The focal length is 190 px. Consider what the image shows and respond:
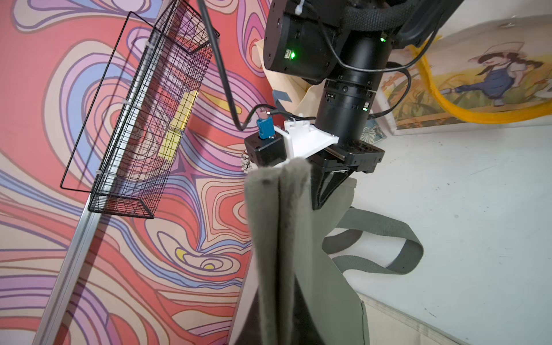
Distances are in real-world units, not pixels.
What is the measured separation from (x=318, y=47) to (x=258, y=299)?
0.182 m

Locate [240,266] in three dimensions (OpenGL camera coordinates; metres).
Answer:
(-0.131, -0.323, -0.689)

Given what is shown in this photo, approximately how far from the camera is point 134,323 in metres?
0.495

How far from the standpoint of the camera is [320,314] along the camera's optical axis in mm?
205

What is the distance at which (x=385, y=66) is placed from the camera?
19.2 centimetres

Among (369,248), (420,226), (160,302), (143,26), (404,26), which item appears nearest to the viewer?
(404,26)

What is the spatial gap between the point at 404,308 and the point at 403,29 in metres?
0.425

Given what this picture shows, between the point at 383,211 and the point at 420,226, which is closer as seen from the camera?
the point at 420,226

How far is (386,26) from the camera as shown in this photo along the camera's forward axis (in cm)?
15.5

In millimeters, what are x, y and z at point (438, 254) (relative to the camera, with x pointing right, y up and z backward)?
(289, -143, -346)

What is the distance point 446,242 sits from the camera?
0.342 metres

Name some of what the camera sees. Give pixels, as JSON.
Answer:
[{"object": "olive canvas bag", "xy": [323, 284]}]

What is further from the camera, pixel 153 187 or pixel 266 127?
pixel 153 187

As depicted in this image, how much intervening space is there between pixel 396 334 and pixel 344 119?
0.391m

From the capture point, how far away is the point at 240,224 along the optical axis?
679mm

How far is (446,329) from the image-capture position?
12.41 inches

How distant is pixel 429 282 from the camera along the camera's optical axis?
343 mm

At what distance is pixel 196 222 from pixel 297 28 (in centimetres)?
55.9
